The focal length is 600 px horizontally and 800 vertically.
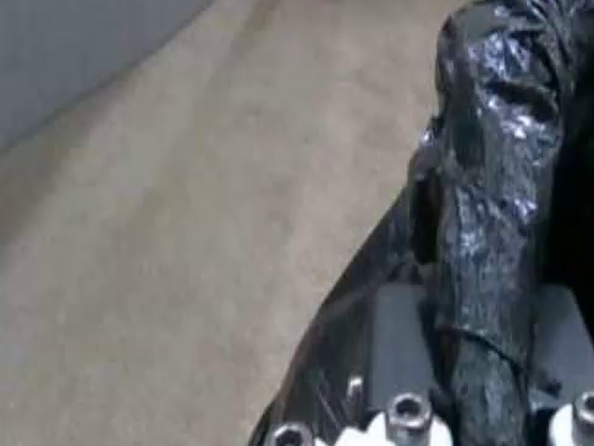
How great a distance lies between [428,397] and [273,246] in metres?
0.739

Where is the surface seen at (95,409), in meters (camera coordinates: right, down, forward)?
(-0.193, 0.139, 0.626)

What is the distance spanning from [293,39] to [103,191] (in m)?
0.543

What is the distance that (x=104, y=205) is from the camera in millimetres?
834

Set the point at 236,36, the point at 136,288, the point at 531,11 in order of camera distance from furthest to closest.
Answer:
the point at 236,36
the point at 136,288
the point at 531,11

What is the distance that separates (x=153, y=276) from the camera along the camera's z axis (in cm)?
76.0

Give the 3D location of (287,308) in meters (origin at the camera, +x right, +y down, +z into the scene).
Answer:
(-0.007, 0.080, 0.752)

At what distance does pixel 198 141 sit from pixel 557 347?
896 mm

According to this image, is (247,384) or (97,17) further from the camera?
(97,17)

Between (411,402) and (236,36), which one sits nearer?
(411,402)

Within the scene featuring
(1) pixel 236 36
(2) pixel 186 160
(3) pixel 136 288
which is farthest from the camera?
(1) pixel 236 36

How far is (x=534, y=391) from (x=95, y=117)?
0.946m

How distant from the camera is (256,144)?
3.233 feet

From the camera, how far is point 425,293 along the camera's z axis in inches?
4.48

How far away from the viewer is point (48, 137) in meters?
0.916

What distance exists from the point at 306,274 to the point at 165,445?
0.857 ft

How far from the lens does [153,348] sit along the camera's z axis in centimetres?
68.6

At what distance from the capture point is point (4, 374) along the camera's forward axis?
0.644 m

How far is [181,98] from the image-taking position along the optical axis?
1.039 metres

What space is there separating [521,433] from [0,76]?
0.852m

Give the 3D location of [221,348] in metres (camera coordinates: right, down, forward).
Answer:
(-0.080, 0.107, 0.696)

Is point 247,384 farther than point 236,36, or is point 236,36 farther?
point 236,36

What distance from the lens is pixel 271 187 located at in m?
0.917
